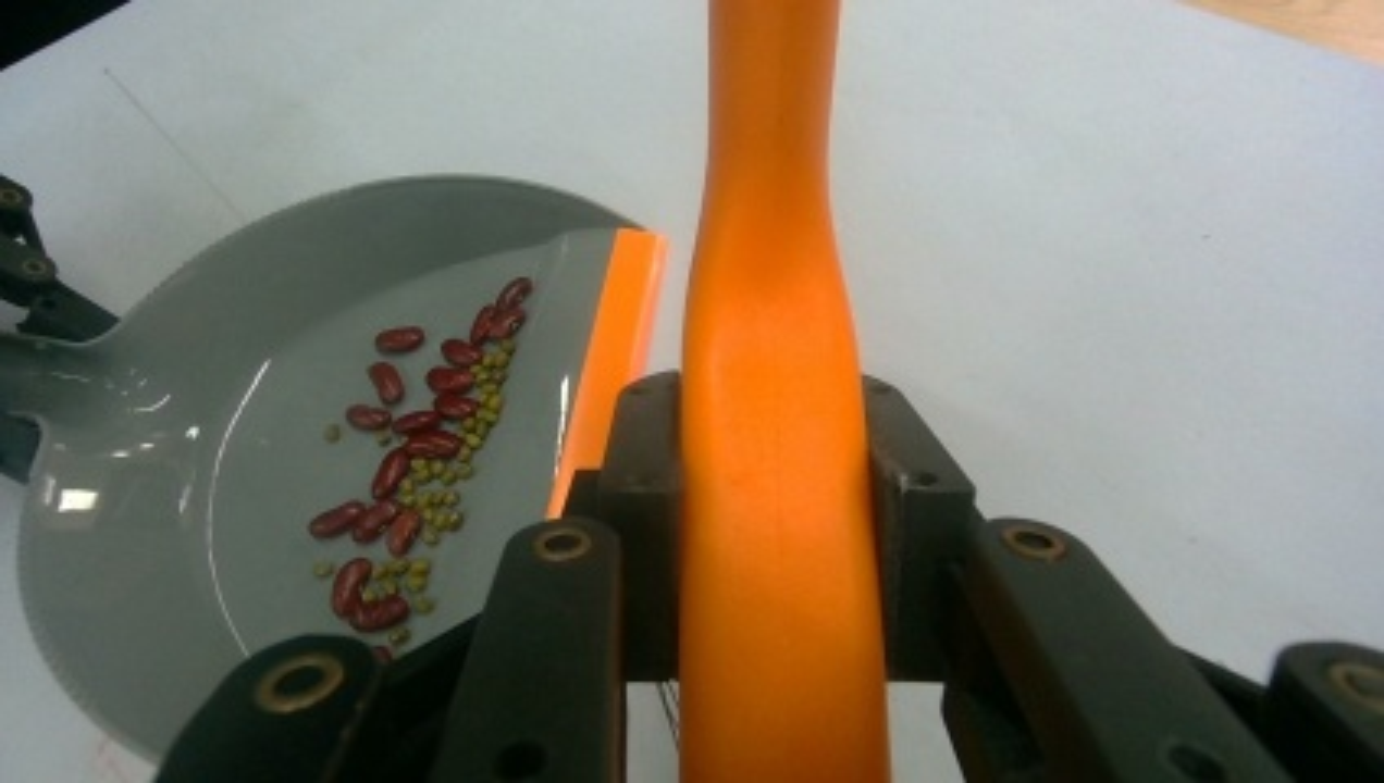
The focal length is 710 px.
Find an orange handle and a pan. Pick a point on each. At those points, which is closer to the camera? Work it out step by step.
Orange handle: at (781, 667), depth ≈ 7.3 cm
Pan: at (200, 455), depth ≈ 22.5 cm
Comparison: 7.3 < 22.5
Answer: orange handle
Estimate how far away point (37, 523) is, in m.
0.20
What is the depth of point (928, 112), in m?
0.25
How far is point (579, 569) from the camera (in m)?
0.07
